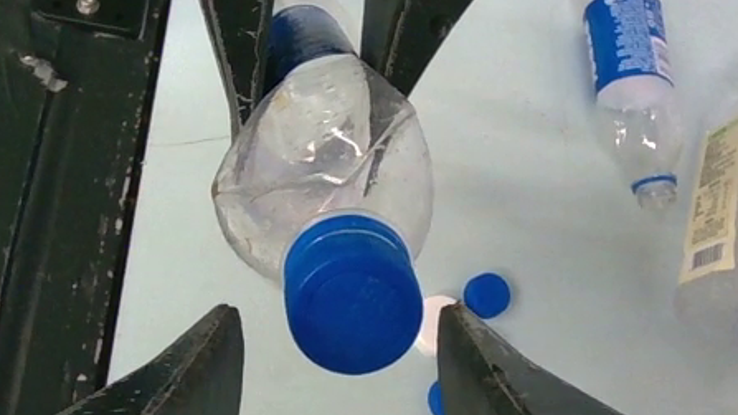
Width-wise, the blue cap at (352,295) comes in at 2.8 cm.
